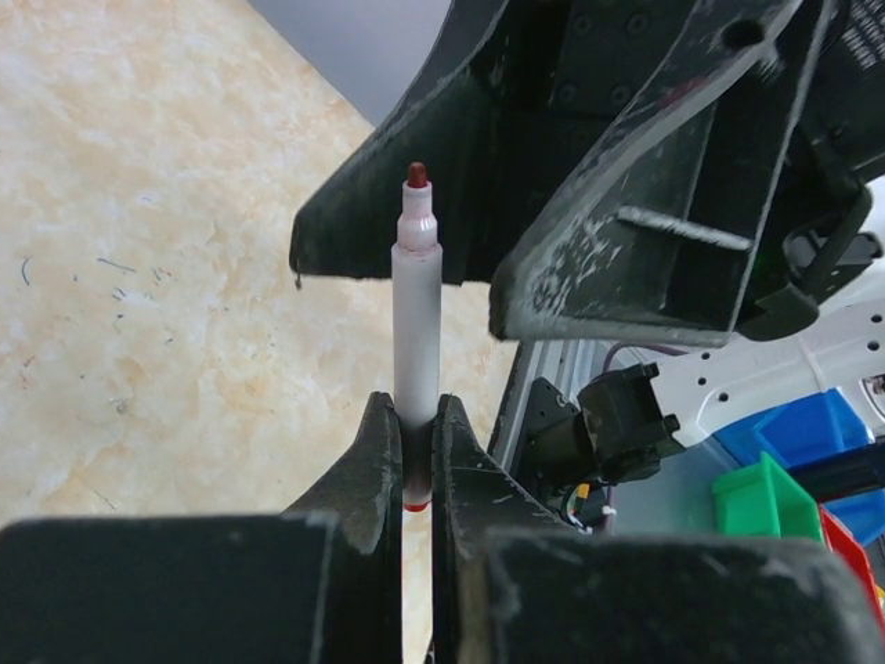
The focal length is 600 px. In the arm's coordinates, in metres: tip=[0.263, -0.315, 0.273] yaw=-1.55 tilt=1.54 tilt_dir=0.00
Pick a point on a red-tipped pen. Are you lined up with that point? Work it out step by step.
Red-tipped pen: at (416, 318)
Going straight down, the gripper lands at: (420, 409)
Gap right in the picture ≈ -0.025 m
Gap up in the picture ≈ -0.005 m (as if seen from straight overhead; perspective puts the point's pixel above the landing spot)
Picture right, in the arm's axes = (cos(yaw), sin(yaw)) = (cos(-1.55), sin(-1.55)) = (0.021, -1.000)
Picture up, in the arm's axes = (-sin(yaw), cos(yaw)) = (1.000, 0.021)
Move = gap right × picture right + gap up × picture up = -0.025 × (0.021, -1.000) + (-0.005) × (1.000, 0.021) = (-0.006, 0.025) m
New position = tip + move = (0.263, -0.315) + (-0.006, 0.025) = (0.257, -0.290) m
Distance to move = √((-0.006)² + 0.025²) = 0.026 m
Lined up (within 0.02 m)? 0.026 ≥ 0.02, so no
